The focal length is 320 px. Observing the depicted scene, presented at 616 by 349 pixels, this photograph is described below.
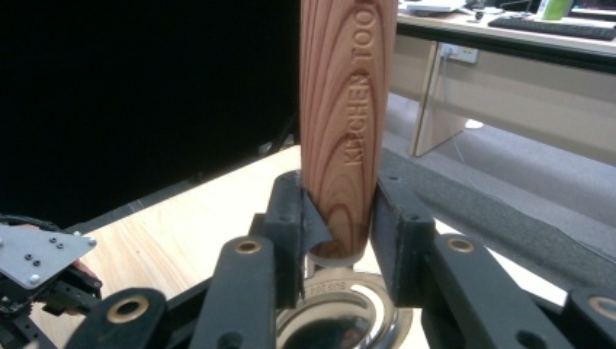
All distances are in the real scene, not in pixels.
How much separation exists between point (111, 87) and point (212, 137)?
0.47 metres

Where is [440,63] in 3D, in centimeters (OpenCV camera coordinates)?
(68.1, -56.7, 160.6)

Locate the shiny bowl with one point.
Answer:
(342,323)

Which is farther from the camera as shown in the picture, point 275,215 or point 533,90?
point 533,90

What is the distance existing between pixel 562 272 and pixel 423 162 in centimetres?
85.8

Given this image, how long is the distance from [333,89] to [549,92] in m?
1.62

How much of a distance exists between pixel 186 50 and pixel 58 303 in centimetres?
109.8

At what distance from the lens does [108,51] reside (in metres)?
1.03

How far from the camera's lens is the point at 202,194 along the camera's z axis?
57.8 cm

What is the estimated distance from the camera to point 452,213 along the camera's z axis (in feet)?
5.04

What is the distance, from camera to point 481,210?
155.0 centimetres

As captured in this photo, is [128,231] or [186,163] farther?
[186,163]

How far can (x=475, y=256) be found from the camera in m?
0.07

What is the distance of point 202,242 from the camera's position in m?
0.48

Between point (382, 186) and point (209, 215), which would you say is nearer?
point (382, 186)

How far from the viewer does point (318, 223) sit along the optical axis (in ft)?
0.30

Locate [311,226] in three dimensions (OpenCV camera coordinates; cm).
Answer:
(0.1, 1.5, 9.3)

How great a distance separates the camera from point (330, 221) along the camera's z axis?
9.4 centimetres

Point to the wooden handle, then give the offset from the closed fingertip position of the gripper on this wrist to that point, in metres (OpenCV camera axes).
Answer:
[347, 124], offset (0.002, -0.020, -0.029)
